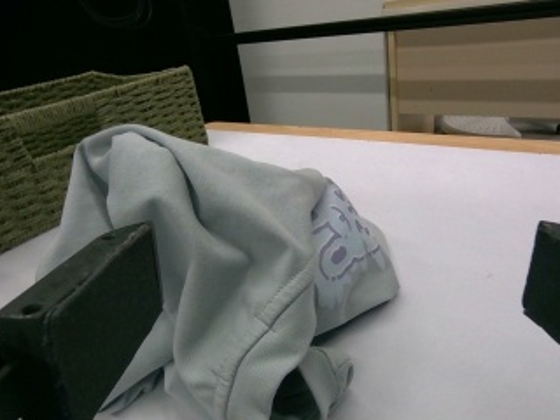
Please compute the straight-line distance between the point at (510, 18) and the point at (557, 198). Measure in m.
0.845 meters
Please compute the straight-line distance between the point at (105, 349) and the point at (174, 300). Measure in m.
0.110 meters
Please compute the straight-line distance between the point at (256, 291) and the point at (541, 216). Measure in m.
0.255 meters
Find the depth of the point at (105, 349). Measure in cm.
7.1 centimeters
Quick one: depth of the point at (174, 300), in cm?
17.8 centimeters
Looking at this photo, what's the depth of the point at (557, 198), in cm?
30.8 centimeters
